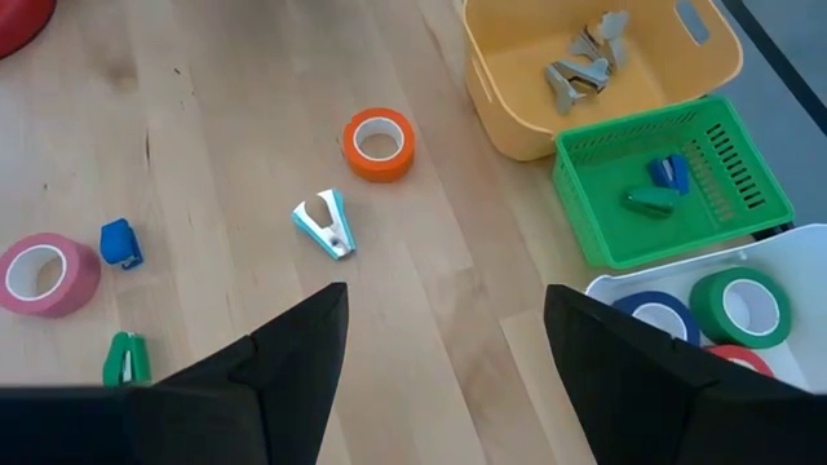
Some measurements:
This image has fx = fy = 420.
what in-plane offset gets the end effector aligned with the green stapler @ (x=124, y=359) in the wrist cam view
(Unit: cm) 22.2 centimetres left / 14.0 centimetres down
How much farther forward along the gripper's axis is the teal staple remover than the fingertips? (Unit: cm) Approx. 24.0 centimetres
Along the gripper's axis, how far is the green stapler @ (x=124, y=359) ahead of the jaws? (Unit: cm) Approx. 15.6 centimetres
My fingers vs the pink tape roll @ (x=45, y=274): how far apart, left to right? (Unit: cm) 29.8 centimetres left
camera to the blue stapler @ (x=118, y=242) distance pls
(Unit: cm) Approx. 32.8 centimetres
how far is the hand from the orange tape roll @ (x=377, y=144) at the finger tips
(Unit: cm) Approx. 29.0 centimetres
